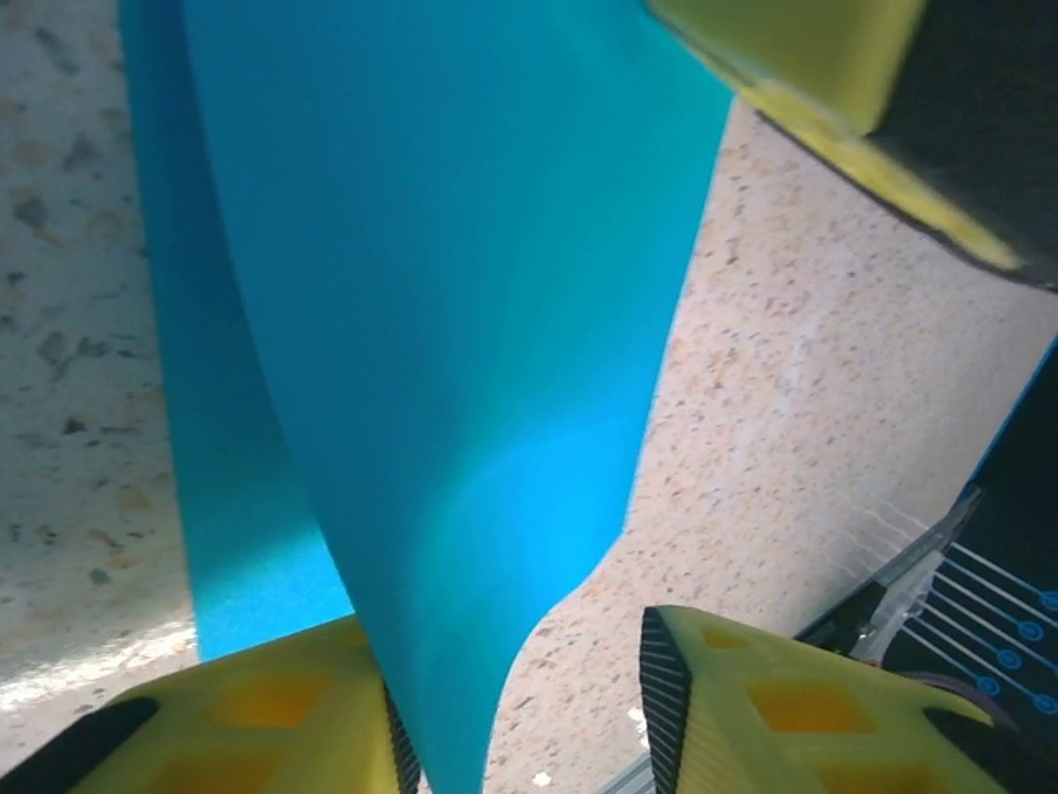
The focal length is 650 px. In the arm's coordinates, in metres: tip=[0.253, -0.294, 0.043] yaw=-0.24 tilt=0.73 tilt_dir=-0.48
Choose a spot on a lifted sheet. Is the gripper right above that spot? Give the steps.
Lifted sheet: pixel (447, 298)
Going straight down, the gripper lands at: (439, 531)
Offset right in the picture: about 0.009 m
Offset up in the picture: about 0.039 m
Picture right, in the arm's axes = (cos(yaw), sin(yaw)) = (cos(-0.24), sin(-0.24)) = (0.971, -0.238)
Picture up, in the arm's axes = (-sin(yaw), cos(yaw)) = (0.238, 0.971)
Move = offset right * picture right + offset up * picture up = 0.009 * (0.971, -0.238) + 0.039 * (0.238, 0.971) = (0.018, 0.036) m
New position = tip + move = (0.253, -0.294) + (0.018, 0.036) = (0.271, -0.258) m
Distance to move = sqrt(0.018^2 + 0.036^2) = 0.040 m
Lined up (within 0.02 m)? 0.040 >= 0.02, so no
